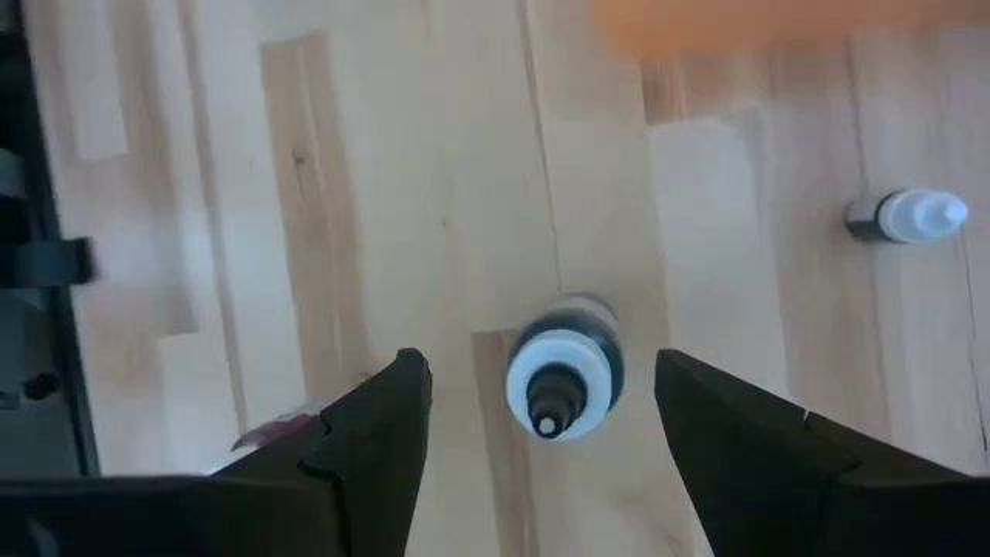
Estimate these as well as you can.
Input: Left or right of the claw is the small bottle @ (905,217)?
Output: right
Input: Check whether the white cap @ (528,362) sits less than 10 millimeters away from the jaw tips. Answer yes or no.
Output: no
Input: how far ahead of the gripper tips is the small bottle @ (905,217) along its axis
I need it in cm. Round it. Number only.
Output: 6
